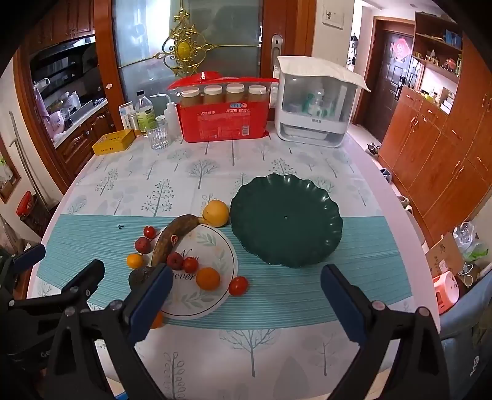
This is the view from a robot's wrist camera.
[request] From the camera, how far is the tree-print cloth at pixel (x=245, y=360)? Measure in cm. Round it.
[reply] Close to 23 cm.
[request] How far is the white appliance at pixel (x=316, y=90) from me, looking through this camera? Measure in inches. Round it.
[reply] 18 in or so.
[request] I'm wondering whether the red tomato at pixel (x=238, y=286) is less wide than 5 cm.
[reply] Yep.
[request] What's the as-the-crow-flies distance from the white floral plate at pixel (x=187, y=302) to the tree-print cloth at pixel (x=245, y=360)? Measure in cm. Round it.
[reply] Somewhere around 14 cm.
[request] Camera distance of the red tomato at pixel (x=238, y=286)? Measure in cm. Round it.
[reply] About 28 cm.
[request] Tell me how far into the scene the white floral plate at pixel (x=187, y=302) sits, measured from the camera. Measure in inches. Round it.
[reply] The white floral plate at pixel (x=187, y=302) sits about 11 in away.
